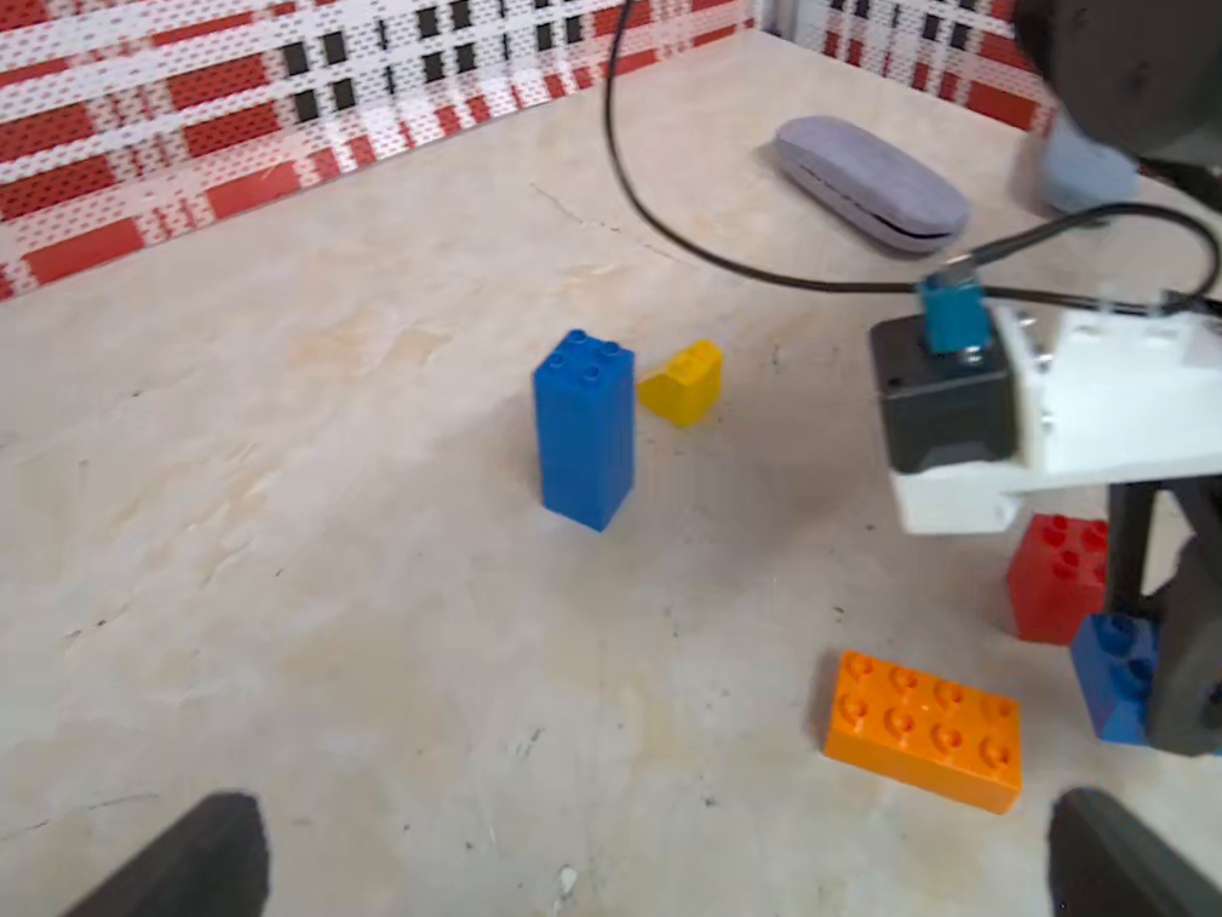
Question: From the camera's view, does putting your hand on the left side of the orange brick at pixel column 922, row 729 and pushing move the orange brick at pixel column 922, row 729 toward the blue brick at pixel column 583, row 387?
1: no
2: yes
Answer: 1

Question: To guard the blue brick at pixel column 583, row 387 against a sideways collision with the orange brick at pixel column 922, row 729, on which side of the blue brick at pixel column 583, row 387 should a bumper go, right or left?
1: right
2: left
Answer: 1

